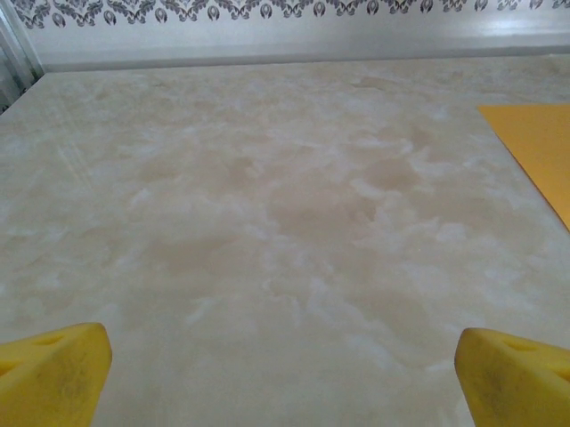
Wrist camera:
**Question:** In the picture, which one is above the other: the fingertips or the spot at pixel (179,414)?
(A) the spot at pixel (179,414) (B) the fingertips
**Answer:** (B)

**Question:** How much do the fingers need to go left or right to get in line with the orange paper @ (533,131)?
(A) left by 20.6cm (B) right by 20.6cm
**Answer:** (B)

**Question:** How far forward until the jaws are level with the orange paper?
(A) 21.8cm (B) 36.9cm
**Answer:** (A)

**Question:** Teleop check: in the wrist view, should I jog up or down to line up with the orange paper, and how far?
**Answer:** up by 1.0cm

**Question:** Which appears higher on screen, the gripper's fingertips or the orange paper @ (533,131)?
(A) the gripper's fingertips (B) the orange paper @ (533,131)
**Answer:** (B)

